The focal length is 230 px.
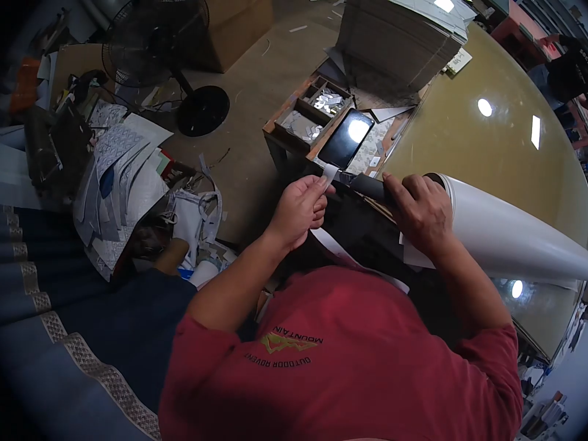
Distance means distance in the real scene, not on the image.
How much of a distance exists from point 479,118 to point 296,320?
2.509ft

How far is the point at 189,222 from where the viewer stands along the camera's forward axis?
4.395 feet

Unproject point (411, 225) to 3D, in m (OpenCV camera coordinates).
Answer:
(0.158, 0.007, 0.275)

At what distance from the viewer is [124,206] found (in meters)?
0.600

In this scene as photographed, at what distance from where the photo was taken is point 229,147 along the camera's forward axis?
4.673 ft

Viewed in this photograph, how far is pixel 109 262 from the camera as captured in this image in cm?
64.2

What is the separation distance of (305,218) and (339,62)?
0.490 metres

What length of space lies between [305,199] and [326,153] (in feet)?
0.794

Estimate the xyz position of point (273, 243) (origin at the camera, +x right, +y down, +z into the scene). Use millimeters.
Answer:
(-29, 32, 325)

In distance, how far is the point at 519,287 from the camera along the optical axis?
178.4 centimetres

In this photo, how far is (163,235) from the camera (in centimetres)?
127.2

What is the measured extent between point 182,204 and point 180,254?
1.044ft

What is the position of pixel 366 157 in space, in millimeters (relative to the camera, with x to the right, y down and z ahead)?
(171, -150, 505)

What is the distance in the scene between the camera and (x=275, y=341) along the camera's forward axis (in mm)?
235

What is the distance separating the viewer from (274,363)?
202 millimetres

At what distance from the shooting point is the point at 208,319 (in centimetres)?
31.4
